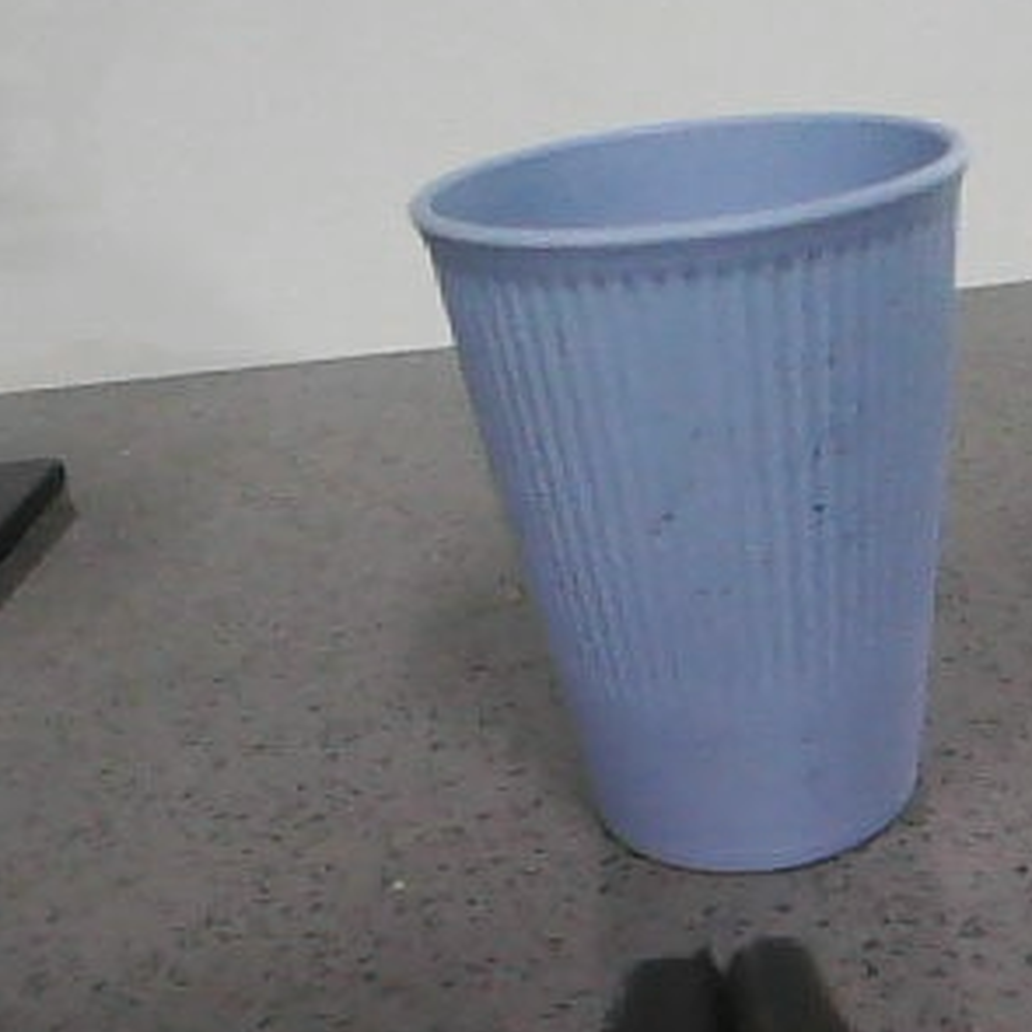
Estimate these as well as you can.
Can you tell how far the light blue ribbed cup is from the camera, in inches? about 8.8 inches
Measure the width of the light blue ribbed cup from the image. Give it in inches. about 2.6 inches
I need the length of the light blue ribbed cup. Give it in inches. about 4.9 inches
